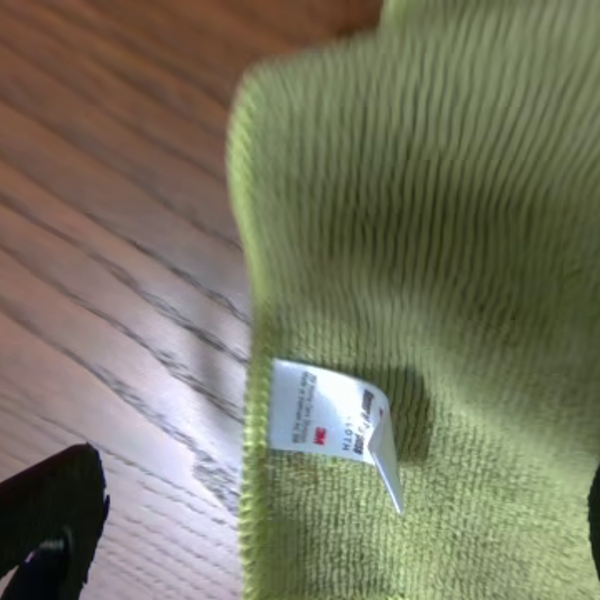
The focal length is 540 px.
Is rightward gripper motion going to take it away from the green cloth seen at [559, 182]? Yes or no?
=> no
Would the fingertips end up beyond the small white label if the gripper moved forward exactly 1.3 centimetres? Yes or no?
=> no
Down or up in the image: which way moves the gripper toward the green cloth seen at [559, 182]?
=> up
The small white label is the destination. Which way should the green cloth seen at [559, 182] be pushed: left or right?
=> left
